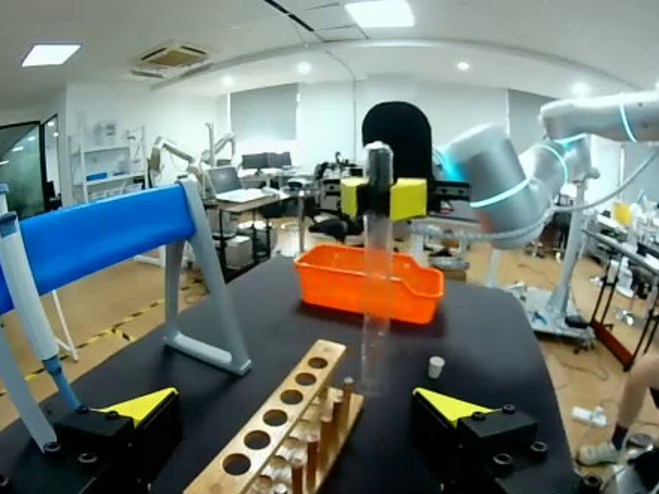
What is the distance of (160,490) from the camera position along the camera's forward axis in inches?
8.37

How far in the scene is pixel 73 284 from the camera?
242.9 centimetres

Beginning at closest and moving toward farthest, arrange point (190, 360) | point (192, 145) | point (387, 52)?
point (190, 360) < point (387, 52) < point (192, 145)

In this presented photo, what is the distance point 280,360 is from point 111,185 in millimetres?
4702

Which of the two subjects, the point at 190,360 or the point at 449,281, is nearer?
the point at 190,360

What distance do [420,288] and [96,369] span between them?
2.139 feet

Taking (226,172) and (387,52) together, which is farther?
(387,52)

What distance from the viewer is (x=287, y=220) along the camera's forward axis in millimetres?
4960

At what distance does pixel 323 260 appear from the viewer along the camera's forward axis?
29.01 inches

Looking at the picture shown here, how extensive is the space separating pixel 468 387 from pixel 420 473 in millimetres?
177

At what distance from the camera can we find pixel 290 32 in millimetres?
3082

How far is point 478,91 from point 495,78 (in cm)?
49.8

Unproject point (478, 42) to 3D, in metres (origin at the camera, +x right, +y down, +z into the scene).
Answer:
(1.808, -2.430, 2.861)

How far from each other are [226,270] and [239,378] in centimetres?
234.0

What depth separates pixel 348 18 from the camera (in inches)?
107.75

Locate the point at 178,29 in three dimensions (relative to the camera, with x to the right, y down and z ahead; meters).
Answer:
(-1.499, -2.403, 2.521)

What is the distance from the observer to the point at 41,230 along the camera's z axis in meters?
0.19

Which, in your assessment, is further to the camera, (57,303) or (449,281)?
(57,303)

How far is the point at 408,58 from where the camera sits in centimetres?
372.5

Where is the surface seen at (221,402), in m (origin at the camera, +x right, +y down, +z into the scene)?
(-0.136, 0.199, 0.356)

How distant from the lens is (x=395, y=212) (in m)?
0.20

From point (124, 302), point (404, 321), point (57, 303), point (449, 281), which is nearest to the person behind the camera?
point (404, 321)

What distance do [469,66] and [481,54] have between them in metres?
0.56
